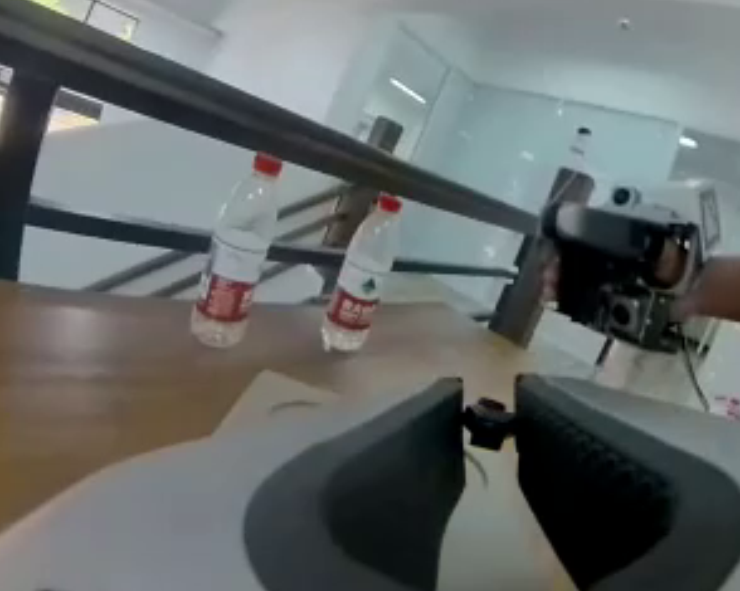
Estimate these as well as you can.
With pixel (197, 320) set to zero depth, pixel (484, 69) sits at 3.24 metres.
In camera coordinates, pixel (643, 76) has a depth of 2.55 metres.
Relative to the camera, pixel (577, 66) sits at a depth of 2.98 metres.
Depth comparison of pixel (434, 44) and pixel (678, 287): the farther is pixel (434, 44).
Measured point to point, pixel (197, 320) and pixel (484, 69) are 4.42 metres apart.
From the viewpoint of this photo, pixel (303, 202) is 2.51 metres away.
